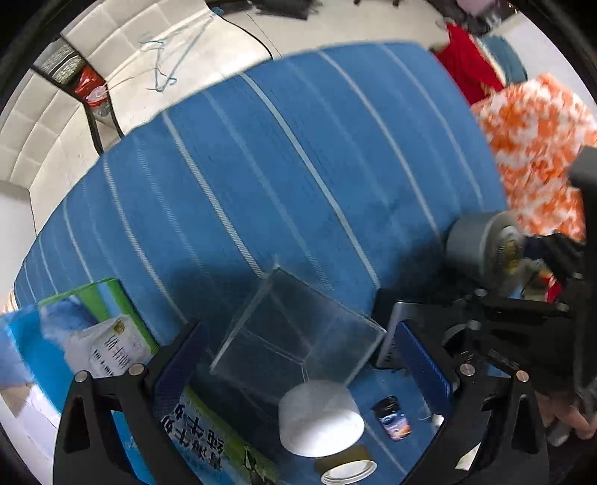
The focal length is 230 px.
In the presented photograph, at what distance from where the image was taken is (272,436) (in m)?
0.16

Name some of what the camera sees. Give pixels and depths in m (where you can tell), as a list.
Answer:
- small dark jar [392,420]: 0.169 m
- white round tub [321,422]: 0.127 m
- clear plastic box [299,332]

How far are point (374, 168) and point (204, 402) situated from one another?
0.740 feet

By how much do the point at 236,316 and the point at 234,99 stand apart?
0.490 ft

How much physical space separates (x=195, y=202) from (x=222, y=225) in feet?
0.08

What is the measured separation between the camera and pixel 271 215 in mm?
139

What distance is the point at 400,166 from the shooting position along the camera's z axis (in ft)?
0.47

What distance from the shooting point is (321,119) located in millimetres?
135

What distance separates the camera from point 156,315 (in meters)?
0.14

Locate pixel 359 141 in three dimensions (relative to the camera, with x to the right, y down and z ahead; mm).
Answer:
(40, -75, 139)

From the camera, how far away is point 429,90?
13.9cm

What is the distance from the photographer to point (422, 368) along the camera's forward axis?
0.08 meters

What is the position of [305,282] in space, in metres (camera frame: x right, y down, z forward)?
(0.003, 0.019, 0.145)

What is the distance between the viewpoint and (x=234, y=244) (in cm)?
13.9

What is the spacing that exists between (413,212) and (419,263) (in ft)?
0.12
